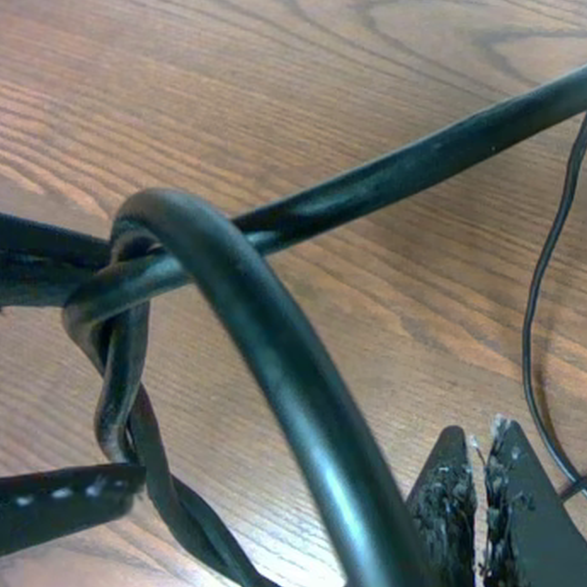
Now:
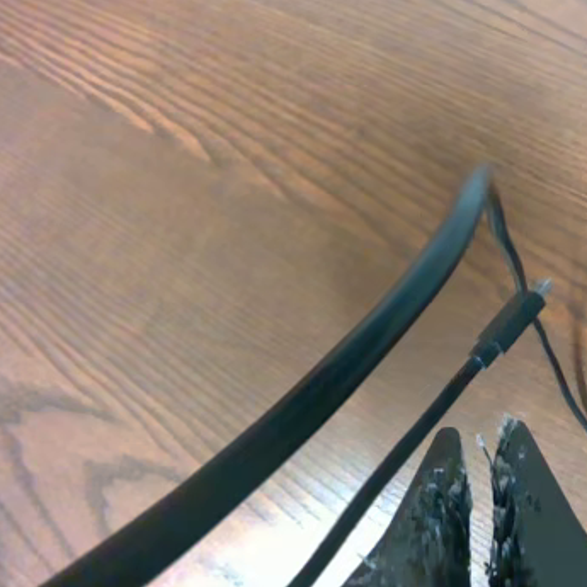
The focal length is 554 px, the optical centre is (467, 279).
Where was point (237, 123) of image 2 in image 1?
[133, 179]
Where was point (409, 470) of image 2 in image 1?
hidden
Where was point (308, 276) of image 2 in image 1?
[215, 325]
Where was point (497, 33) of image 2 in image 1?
[387, 76]
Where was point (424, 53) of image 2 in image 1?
[317, 99]
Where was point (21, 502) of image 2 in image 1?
out of view
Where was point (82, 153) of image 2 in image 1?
out of view
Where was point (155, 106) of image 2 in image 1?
[46, 167]
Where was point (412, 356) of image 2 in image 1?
hidden
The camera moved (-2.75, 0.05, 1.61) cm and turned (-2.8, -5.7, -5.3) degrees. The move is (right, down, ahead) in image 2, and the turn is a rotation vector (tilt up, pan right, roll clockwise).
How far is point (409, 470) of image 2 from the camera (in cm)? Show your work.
Match in image 1: hidden, so can't triangulate
Depth: about 32.3 cm
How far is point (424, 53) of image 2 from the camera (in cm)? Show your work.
Match in image 1: (317, 99)
Lens distortion: small
Without the rotation = (317, 99) rotated by (2.8, 5.7, 5.3) degrees = (391, 62)
Disparity in x = 391 - 424 = -33 px
Pixels from centre = 391 - 467 = -76 px
Depth = (focal length * move right - pixels from centre * move ahead) / disparity = (554 * (-2.75) - (-76) * 1.61) / (-33) = (-1523.5 - (-122.36)) / (-33) = -1401.14 / (-33) = 42.5 cm
